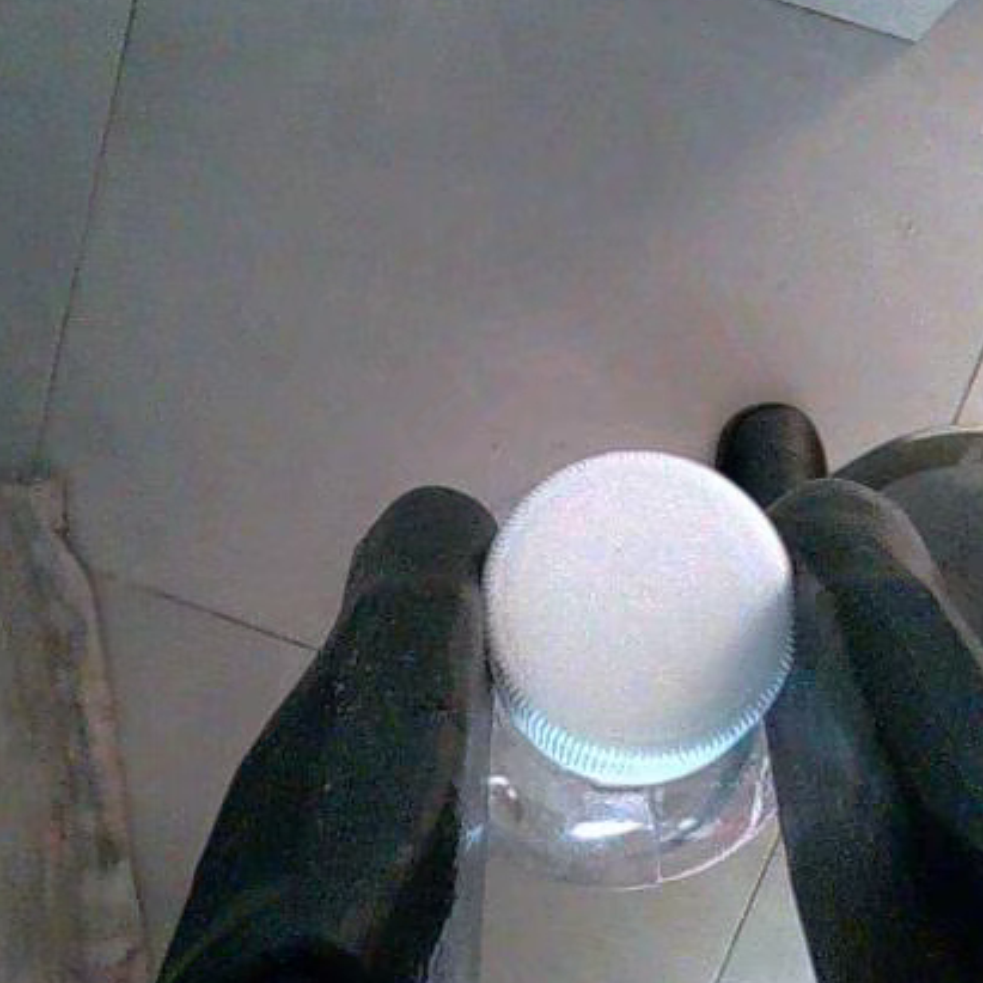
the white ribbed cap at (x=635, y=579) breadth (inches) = 1.0
